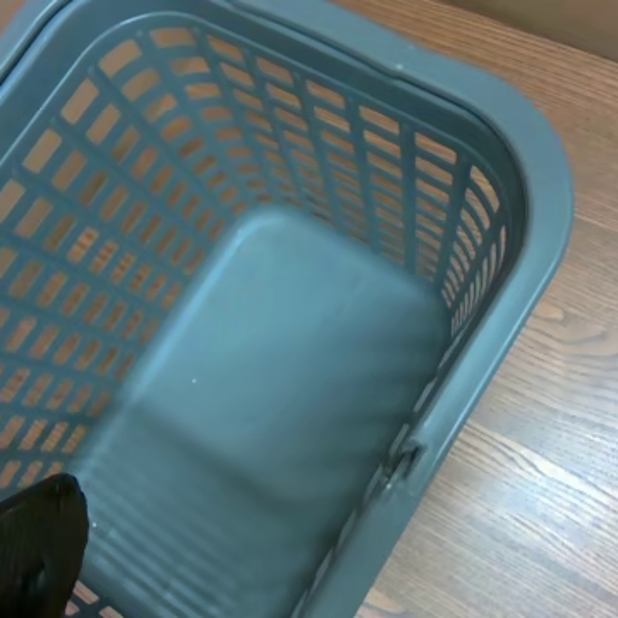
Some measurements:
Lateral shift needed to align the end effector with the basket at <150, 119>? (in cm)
15 cm left
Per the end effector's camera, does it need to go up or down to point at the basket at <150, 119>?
up
